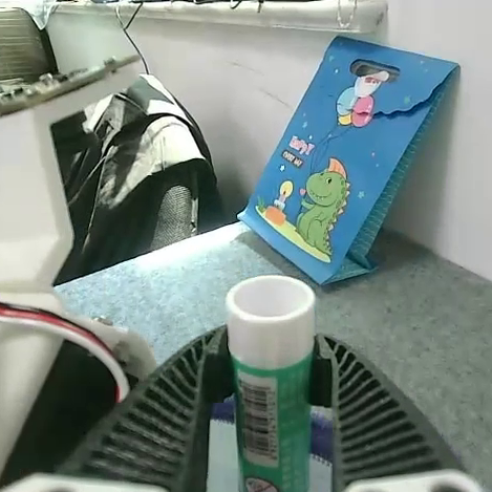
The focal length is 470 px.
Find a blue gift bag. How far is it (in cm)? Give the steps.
Pixel: (359, 157)
Opposite edges: (294, 265), (391, 47)
Apparent size = sqrt((391 - 294)^2 + (265 - 47)^2) = 239 px
True size ≈ 25.6 cm
Distance from the camera = focal length * true size / apparent size = 470 * 25.6 / 239 = 50.3 cm
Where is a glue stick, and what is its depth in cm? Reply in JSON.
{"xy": [268, 394], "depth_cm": 11.5}
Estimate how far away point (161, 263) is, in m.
0.573
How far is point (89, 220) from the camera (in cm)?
73.9
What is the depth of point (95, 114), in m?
0.756
